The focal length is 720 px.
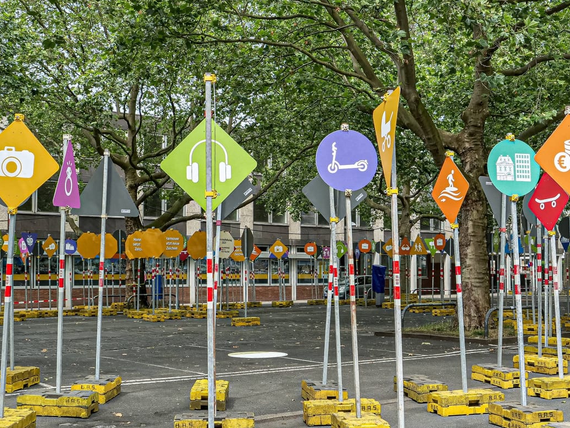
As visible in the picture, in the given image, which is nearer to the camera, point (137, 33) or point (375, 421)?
point (375, 421)

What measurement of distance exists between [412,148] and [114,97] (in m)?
11.0

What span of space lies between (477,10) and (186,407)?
7.52 meters

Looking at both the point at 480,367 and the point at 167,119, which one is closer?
the point at 480,367

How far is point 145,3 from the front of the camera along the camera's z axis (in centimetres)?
1446

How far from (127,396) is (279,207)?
2928 cm

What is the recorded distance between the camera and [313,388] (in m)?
8.52

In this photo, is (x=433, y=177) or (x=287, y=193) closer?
(x=433, y=177)

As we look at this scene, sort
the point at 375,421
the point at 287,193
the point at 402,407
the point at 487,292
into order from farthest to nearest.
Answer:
the point at 287,193 → the point at 487,292 → the point at 375,421 → the point at 402,407

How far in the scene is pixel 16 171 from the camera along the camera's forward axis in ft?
24.1

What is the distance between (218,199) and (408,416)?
3910 mm

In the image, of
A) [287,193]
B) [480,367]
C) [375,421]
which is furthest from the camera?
[287,193]

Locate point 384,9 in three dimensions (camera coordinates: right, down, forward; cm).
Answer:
(201, -414, 1477)

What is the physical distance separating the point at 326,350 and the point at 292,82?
1251cm

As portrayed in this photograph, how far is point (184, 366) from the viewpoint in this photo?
41.3ft

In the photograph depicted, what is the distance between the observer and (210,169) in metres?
5.66

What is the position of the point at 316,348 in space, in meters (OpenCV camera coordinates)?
(0.68, 2.96, 15.74)

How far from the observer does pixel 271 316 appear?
1085 inches

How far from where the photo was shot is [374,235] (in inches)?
2011

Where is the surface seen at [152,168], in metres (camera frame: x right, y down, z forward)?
(-5.52, -1.88, 29.84)

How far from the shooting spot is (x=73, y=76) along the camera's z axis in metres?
23.0

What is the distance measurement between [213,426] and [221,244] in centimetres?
1943

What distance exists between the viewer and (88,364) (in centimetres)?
1258
